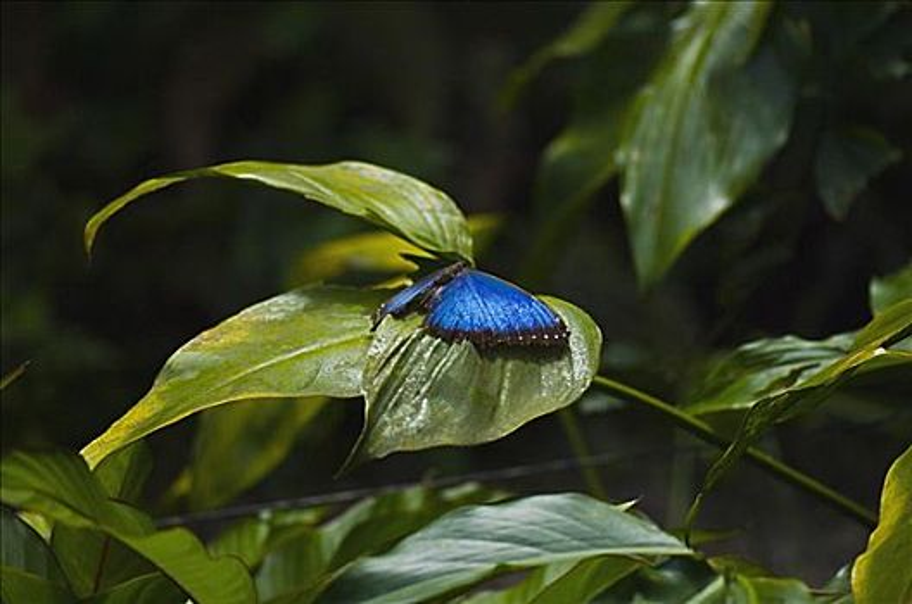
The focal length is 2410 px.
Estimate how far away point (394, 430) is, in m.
1.216
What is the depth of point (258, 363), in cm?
128.2
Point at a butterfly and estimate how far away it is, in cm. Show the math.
Location: (477, 309)
Endpoints: (391, 297), (569, 330)
Apparent size = sqrt((569 - 391)^2 + (330 - 297)^2) = 181 px
Physical size ≈ 9.6 cm
Depth = focal length * physical size / apparent size = 2410 * 9.6 / 181 = 127.8 cm
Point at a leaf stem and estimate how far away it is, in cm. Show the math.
Location: (752, 453)
Endpoints: (596, 377), (876, 522)
Apparent size = sqrt((876 - 596)^2 + (522 - 377)^2) = 315 px
Physical size ≈ 18.9 cm
Depth = focal length * physical size / apparent size = 2410 * 18.9 / 315 = 144.6 cm
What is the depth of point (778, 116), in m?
1.866
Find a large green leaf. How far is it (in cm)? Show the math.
Location: (337, 194)
Endpoints: (95, 214), (462, 214)
Apparent size = 462 - 95 = 367 px
Physical size ≈ 21.6 cm
Depth = focal length * physical size / apparent size = 2410 * 21.6 / 367 = 141.8 cm
